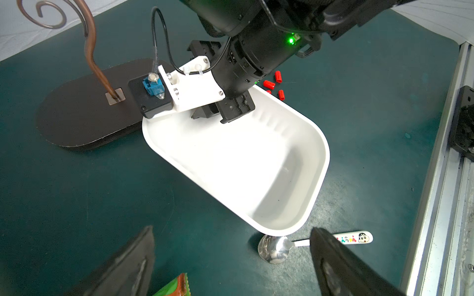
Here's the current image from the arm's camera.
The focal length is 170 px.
Relative to the gripper, the spoon at (275, 247) is on the right.
In this camera frame, the fingers aim at the spoon at (275, 247) once they move down.
The gap from the gripper tips to the white storage box at (257, 160) is around 7.4 in.
